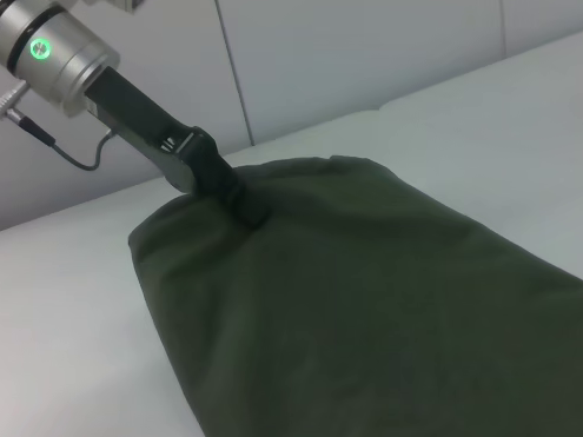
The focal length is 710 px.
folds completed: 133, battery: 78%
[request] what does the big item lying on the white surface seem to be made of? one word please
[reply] fabric
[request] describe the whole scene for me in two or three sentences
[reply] a large piece of dark green cloth is spread out on a white surface, running out of view at the bottom and right. a silver and black robot gripper with a glowing green light comes in from the upper left and meets the cloth near its far edge. behind it all is a plain light grey wall or panel.
[request] Give the depth of the spot at pixel (165, 125) relative to the camera.
[reply] ~495 mm.
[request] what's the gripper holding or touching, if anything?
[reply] it's touching a dark green piece of cloth near its far edge.
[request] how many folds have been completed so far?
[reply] 133 folds
[request] How much distance separates the camera from the grey wall at (350, 35)?
[reply] ~896 mm.
[request] Tell me how far it is between the grey wall at (350, 35) and the spot at pixel (179, 68).
[reply] ~219 mm.
[request] Tell me the distance between the camera and the spot at pixel (563, 124).
[reply] ~692 mm.
